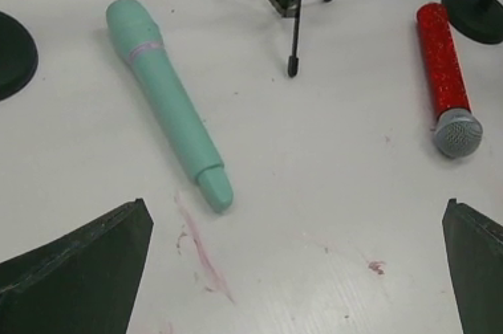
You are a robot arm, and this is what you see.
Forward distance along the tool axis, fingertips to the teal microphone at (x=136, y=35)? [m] About 0.316 m
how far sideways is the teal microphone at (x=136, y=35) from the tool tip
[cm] 16.5 cm left
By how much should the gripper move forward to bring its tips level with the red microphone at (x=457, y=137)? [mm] About 288 mm
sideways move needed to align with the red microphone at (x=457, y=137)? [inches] 6.1 in right
